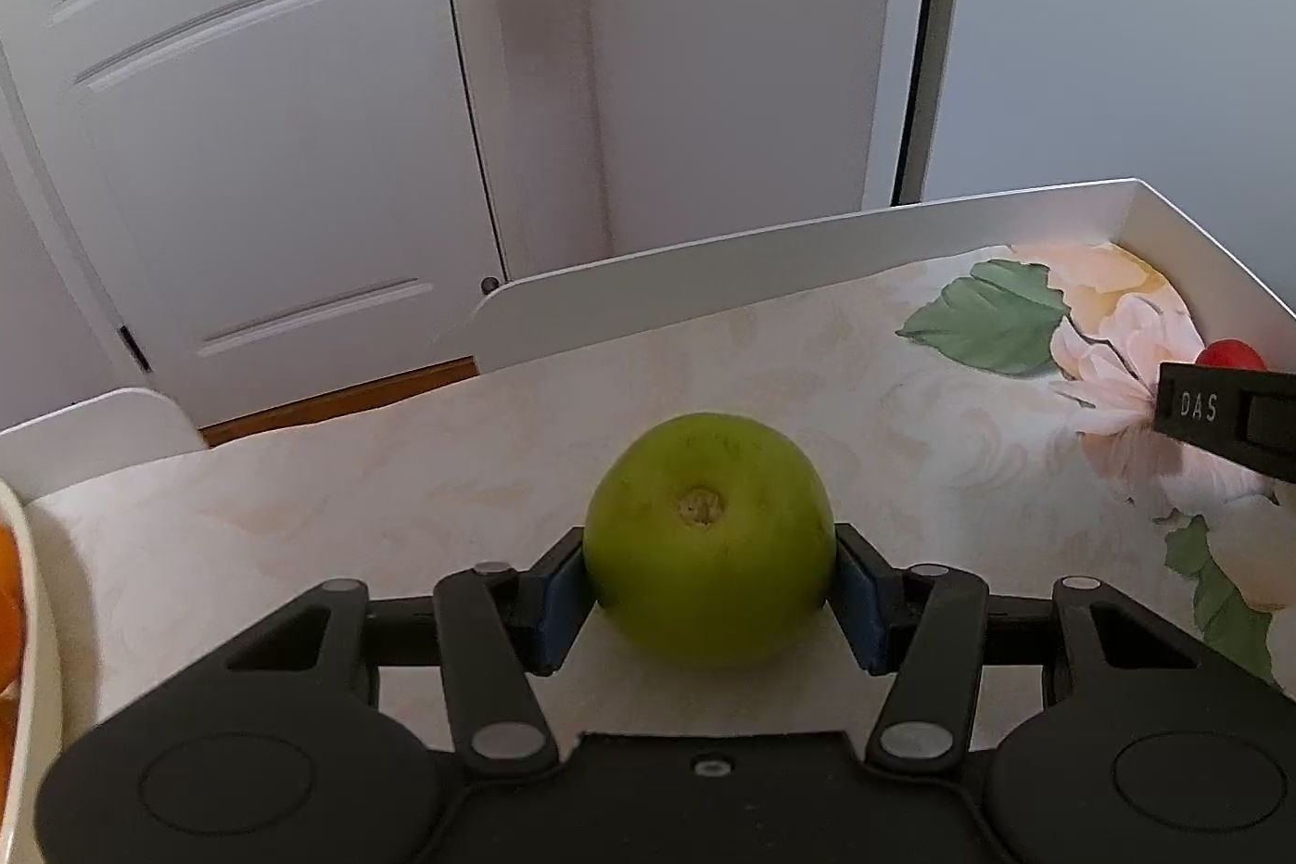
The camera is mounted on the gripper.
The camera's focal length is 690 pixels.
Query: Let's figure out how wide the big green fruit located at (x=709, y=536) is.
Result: Approximately 47 mm.
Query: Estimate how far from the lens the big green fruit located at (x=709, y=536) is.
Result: Approximately 118 mm.
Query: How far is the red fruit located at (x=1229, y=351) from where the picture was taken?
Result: Approximately 193 mm.
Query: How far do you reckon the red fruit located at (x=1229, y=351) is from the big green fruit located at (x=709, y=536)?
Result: Approximately 201 mm.
